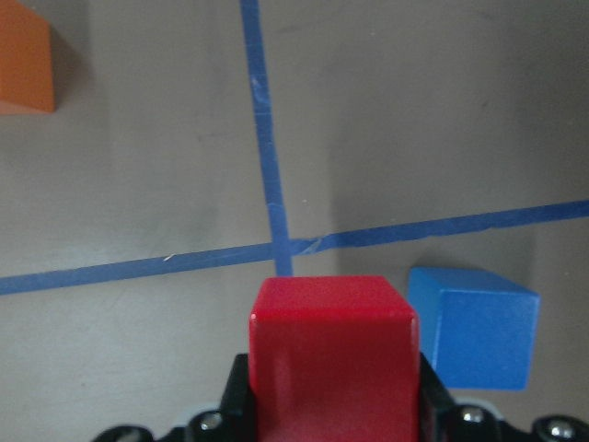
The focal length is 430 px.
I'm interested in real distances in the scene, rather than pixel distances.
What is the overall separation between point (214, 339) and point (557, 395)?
210mm

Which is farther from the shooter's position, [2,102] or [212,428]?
[2,102]

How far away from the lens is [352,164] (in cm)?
24.0

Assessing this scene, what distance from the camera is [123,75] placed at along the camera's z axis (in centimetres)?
23.1

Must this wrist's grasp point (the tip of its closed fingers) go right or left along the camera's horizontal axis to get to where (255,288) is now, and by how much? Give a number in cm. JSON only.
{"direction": "left", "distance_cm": 3.5}

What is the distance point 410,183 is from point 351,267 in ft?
0.192

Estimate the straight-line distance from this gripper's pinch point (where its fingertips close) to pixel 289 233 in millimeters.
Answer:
98

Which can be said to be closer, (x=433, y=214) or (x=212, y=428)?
(x=212, y=428)

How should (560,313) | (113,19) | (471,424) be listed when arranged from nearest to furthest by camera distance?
(471,424) → (113,19) → (560,313)

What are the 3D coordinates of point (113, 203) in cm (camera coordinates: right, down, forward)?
(-10.2, -1.0, 23.8)

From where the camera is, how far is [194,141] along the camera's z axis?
236 millimetres

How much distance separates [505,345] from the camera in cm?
20.1

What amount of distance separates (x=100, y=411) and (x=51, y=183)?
5.29 inches

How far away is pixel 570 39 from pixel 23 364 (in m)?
0.361

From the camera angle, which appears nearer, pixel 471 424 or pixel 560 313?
pixel 471 424

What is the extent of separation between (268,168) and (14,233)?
0.480ft

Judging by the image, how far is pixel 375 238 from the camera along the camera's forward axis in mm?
245

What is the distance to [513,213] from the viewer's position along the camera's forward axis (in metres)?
0.246

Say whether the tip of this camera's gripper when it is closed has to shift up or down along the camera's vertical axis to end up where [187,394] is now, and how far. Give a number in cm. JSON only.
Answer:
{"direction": "down", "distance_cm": 4.4}

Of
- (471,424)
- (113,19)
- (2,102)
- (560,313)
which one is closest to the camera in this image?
(471,424)

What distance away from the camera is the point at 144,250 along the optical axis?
241 millimetres

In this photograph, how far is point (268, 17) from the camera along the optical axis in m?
0.230

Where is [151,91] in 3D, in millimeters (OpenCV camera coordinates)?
(-79, -70, 232)

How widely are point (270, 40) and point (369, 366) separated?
0.588 ft

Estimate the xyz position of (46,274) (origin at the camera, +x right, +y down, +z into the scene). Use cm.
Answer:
(-14.1, 3.0, 24.1)

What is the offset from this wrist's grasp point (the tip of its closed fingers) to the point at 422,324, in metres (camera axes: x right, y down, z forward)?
(0.053, -0.005, 0.059)

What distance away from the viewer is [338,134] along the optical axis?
238mm
